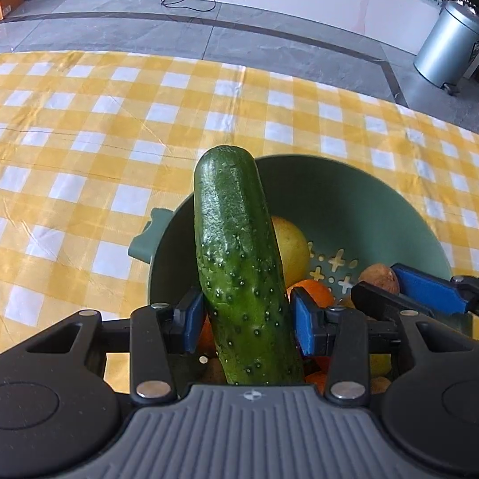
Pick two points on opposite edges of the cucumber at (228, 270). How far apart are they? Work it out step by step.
True size ≈ 3.4 cm
Opposite edges: (199, 276), (280, 260)
Apparent size = √((280 - 199)² + (276 - 260)²) = 83 px
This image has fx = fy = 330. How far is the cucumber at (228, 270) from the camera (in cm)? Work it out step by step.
Distance from the camera = focal length × true size / apparent size = 330 × 3.4 / 83 = 13.5 cm
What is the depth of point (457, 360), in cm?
6.2
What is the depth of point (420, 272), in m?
0.181
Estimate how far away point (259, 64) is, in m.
1.085
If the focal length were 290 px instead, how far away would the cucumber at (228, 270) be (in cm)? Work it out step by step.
Distance from the camera = focal length × true size / apparent size = 290 × 3.4 / 83 = 11.9 cm
